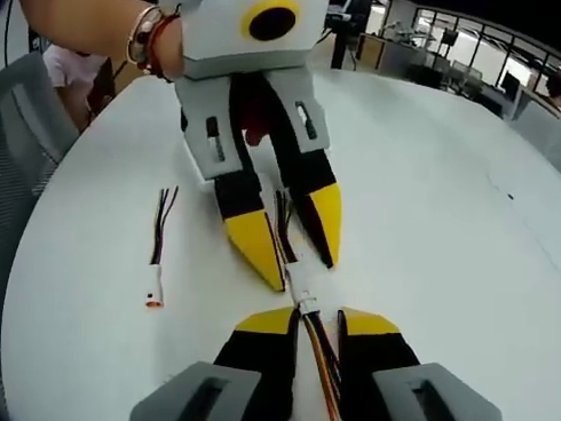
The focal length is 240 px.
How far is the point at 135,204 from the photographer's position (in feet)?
0.577

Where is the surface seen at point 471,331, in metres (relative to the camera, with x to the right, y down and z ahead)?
(0.126, 0.086, 0.111)

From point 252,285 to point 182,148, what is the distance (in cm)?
17.0

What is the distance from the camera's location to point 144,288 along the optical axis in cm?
12.9

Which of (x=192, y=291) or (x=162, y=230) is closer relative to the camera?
(x=192, y=291)

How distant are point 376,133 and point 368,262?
20.7 centimetres

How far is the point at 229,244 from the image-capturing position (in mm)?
158

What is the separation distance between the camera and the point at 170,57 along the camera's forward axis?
12.6cm

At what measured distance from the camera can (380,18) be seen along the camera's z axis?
358.8 centimetres

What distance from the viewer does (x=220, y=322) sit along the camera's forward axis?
121mm

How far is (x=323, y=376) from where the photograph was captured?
10.0 cm

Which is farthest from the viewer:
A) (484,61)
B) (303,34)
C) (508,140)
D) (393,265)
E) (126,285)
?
(484,61)

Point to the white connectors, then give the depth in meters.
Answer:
(306, 298), 0.131 meters

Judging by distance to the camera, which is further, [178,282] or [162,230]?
[162,230]

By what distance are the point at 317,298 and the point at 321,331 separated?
0.023m

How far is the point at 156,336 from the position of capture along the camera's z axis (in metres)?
0.109

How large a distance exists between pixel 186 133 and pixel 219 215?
2.82 inches

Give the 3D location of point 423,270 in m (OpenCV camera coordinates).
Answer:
(0.101, 0.045, 0.149)
